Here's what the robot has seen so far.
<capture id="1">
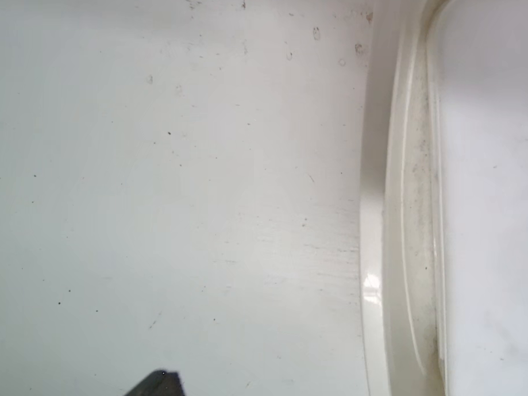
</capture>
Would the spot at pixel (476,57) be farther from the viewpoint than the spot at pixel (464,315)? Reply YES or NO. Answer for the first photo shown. NO
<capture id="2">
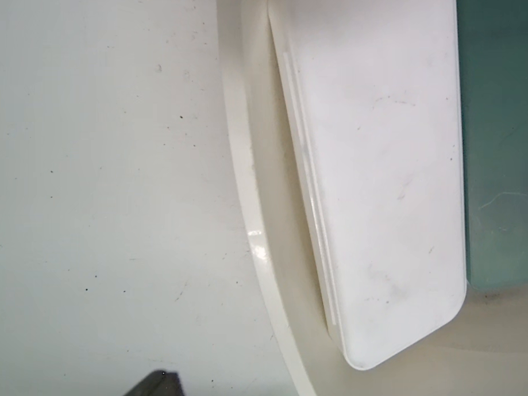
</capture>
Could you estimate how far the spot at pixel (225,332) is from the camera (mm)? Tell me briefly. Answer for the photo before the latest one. It's 255 mm away.
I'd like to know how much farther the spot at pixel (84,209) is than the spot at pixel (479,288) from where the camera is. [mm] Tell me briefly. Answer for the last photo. It's 44 mm farther away.
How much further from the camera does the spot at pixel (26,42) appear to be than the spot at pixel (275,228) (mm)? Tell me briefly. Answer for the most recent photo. Something like 58 mm.
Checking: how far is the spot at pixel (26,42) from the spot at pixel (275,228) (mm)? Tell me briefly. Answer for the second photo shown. I get 165 mm.
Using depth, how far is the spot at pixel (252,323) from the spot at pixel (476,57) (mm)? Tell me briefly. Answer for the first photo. Just about 187 mm.
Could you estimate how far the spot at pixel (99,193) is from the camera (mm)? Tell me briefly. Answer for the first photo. Close to 246 mm.
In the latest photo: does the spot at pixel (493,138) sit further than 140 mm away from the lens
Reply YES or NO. YES
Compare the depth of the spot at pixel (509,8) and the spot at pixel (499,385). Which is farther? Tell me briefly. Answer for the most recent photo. I'd go with the spot at pixel (499,385).
